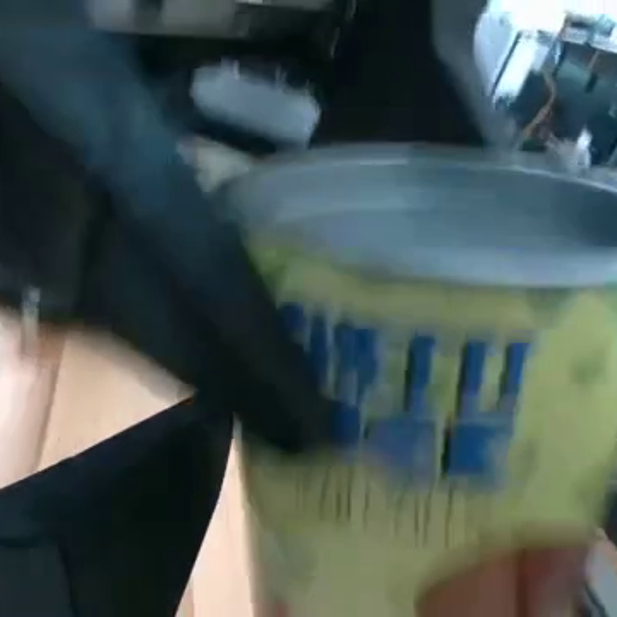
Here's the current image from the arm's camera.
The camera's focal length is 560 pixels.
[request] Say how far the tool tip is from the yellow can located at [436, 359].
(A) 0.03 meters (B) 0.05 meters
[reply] (B) 0.05 meters
